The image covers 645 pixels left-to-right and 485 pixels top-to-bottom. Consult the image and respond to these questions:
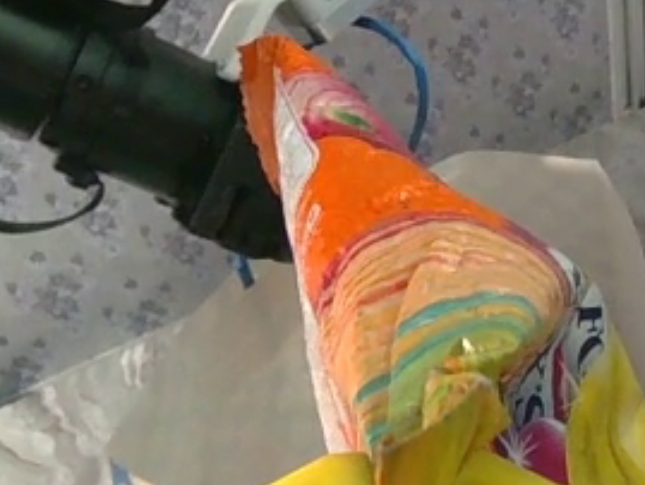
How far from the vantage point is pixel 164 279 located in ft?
2.786

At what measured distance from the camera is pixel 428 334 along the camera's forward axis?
3.33 inches

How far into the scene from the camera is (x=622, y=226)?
385 mm

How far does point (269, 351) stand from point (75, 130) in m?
0.142

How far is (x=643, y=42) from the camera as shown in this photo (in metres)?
0.880

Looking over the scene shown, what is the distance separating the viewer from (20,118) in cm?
33.2

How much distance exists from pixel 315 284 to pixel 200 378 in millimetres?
297

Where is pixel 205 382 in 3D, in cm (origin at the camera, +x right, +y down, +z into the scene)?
(-4.7, 5.6, 39.0)

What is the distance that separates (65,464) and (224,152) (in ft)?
1.483

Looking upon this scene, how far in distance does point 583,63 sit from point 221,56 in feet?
2.048

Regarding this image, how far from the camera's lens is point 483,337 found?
8.4 centimetres

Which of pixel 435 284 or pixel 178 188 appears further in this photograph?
pixel 178 188

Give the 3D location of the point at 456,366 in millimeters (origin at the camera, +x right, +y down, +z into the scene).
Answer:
(12, 10, 81)

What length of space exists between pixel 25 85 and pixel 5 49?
0.54 inches

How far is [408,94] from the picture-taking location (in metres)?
0.839

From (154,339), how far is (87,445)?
0.110 meters

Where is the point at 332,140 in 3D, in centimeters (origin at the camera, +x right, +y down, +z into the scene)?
(0.1, -1.4, 12.4)

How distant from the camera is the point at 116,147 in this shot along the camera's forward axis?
342 mm

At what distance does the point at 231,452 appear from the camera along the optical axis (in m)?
0.361
